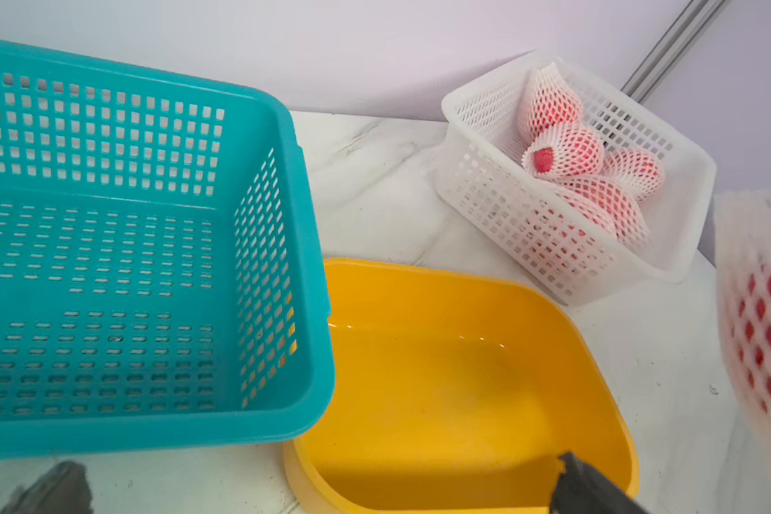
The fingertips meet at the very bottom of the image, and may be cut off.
What direction, left or right, puts the gripper in line with the yellow tub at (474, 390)?
right

What is the depth gap between the gripper fingertips and the yellow tub, along the approach direction only, in metres?
0.225 m

